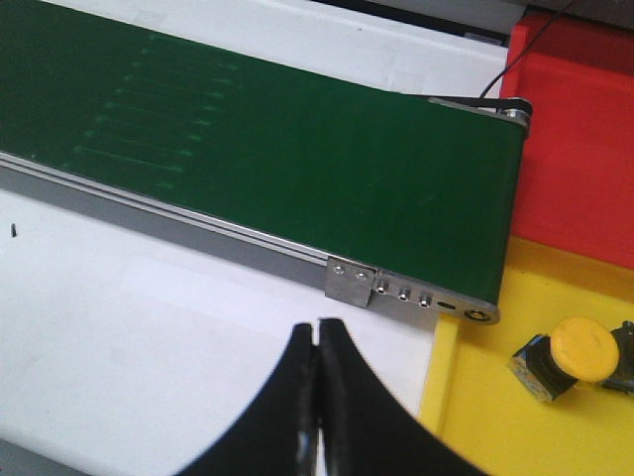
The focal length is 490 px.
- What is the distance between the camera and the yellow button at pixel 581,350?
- 0.29 m
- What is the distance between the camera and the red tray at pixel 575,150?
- 0.45 m
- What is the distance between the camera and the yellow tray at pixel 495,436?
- 0.33 m
